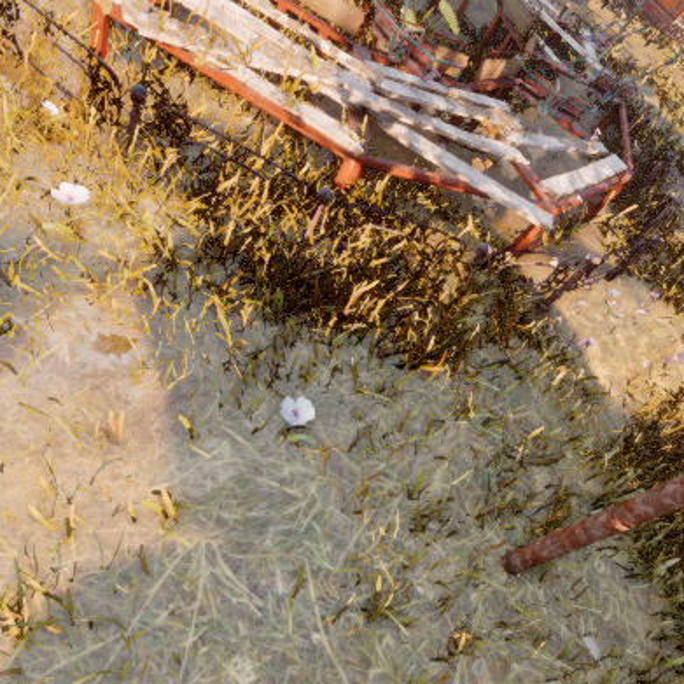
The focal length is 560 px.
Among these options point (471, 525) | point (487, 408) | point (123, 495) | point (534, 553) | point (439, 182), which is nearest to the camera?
point (123, 495)

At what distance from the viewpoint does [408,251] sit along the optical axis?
6064 millimetres

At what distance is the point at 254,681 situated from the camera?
10.3ft

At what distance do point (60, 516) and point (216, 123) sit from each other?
4686 mm

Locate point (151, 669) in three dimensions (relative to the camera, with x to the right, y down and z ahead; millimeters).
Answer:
(-1069, 1842, 3045)

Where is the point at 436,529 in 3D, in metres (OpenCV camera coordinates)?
(0.73, 1.45, 4.20)

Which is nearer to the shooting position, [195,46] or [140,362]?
[140,362]

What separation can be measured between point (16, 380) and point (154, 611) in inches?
73.6

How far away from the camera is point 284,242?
578 centimetres

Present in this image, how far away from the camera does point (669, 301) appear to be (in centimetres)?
915

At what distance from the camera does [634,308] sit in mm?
9076

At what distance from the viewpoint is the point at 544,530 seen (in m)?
4.61

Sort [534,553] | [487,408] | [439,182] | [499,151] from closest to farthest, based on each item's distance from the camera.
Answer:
[534,553]
[487,408]
[439,182]
[499,151]

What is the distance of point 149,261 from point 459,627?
3735mm

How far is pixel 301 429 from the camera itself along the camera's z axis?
171 inches

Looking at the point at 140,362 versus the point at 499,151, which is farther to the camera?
the point at 499,151

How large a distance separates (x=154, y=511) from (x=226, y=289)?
1.80 meters

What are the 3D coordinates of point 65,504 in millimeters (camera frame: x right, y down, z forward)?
(-1675, 996, 3365)

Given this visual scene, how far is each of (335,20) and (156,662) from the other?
26.5ft

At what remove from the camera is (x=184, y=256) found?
5.17 m

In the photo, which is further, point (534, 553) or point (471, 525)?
point (471, 525)

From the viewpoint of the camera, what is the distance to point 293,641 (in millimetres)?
3345

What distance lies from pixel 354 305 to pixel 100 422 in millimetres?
2703
